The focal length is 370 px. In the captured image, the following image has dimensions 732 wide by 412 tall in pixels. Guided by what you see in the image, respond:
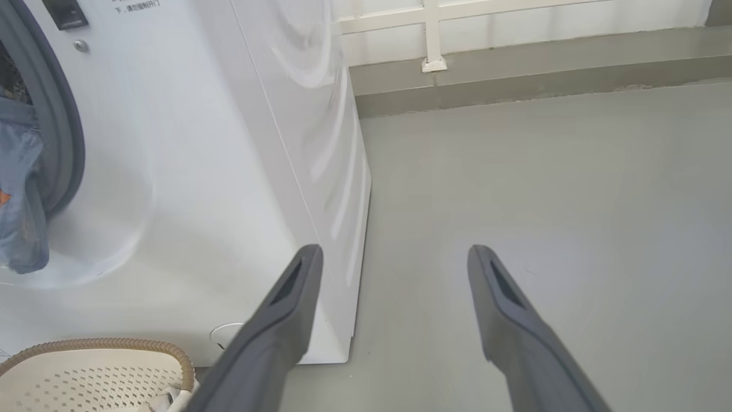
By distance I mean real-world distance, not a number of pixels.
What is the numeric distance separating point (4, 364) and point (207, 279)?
29.2cm

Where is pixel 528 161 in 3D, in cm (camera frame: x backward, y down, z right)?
(-75.7, -9.2, 33.7)

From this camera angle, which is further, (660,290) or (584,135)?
(584,135)

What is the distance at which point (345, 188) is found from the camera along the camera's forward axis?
0.529 m

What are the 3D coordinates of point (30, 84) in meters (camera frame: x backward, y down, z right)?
(-0.258, -0.086, -0.237)

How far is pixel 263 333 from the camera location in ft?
0.244

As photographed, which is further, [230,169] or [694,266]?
[694,266]

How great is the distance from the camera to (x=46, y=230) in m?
0.354

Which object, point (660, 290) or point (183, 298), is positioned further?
point (660, 290)

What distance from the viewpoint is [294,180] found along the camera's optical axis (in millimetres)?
331

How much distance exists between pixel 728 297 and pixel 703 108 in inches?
21.98

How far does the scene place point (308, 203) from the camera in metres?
0.365

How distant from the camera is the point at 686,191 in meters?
0.611

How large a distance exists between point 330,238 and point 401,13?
759 millimetres

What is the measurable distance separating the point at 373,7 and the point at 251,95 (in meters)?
0.871

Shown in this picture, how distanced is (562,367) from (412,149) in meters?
0.826

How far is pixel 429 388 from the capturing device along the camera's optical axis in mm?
451

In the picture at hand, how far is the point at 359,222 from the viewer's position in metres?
0.612

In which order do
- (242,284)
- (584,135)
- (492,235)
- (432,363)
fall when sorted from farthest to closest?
(584,135) > (492,235) > (432,363) > (242,284)

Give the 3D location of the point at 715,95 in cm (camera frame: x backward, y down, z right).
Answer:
(-81.9, -26.4, 83.6)

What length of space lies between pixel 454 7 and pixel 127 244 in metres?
0.914

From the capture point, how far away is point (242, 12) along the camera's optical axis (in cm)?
25.0

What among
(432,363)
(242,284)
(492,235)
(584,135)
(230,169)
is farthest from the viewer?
(584,135)
